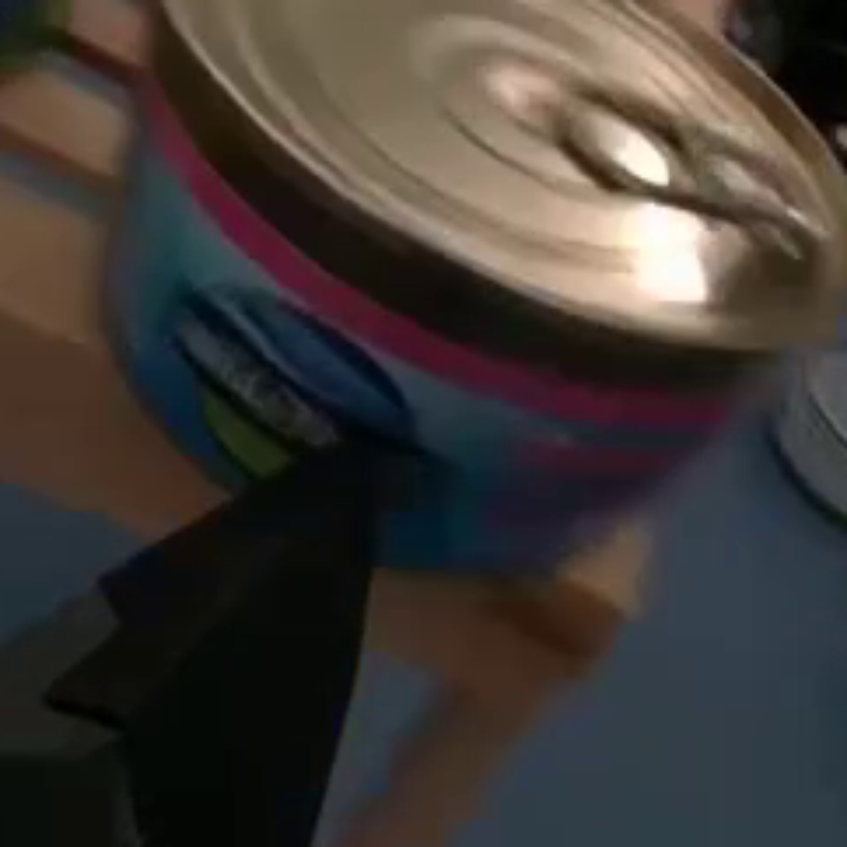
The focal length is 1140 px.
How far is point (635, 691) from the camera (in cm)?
34.9
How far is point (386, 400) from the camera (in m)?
0.107
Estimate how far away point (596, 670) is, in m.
0.349
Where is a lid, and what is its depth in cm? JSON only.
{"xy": [474, 89], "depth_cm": 12.0}
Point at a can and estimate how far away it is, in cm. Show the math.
Pixel: (491, 243)
Opposite edges: (145, 84), (755, 389)
Apparent size = √((755 − 145)² + (389 − 84)²) = 682 px
Physical size ≈ 6.7 cm
Depth = focal length × physical size / apparent size = 1140 × 6.7 / 682 = 11.2 cm
